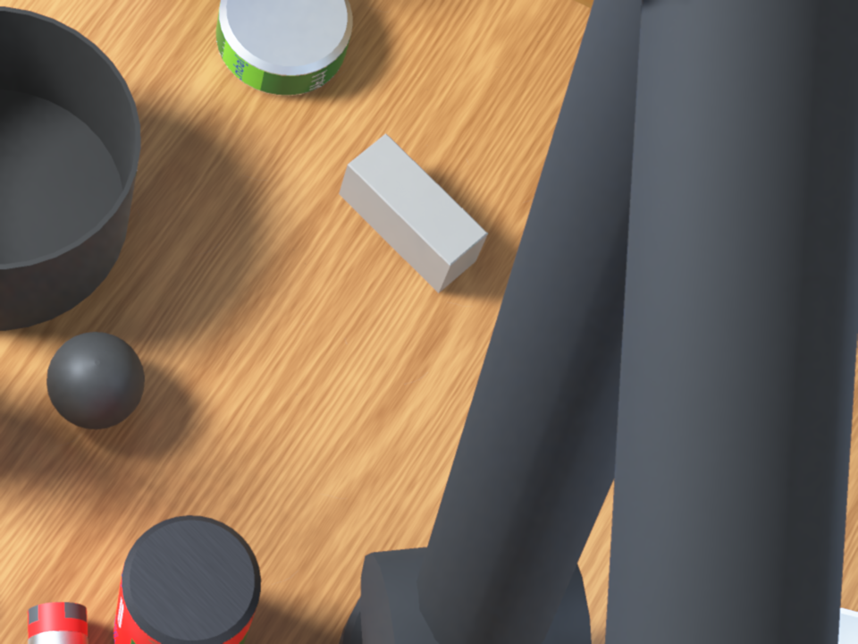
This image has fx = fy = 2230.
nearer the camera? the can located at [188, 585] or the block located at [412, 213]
The can is nearer.
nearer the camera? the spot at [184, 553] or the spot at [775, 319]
The spot at [775, 319] is nearer.
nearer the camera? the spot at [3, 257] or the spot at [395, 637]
The spot at [395, 637] is nearer.
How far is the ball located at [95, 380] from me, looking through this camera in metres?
1.3 m.
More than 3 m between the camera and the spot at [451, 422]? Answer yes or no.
No
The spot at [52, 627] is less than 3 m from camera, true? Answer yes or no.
Yes
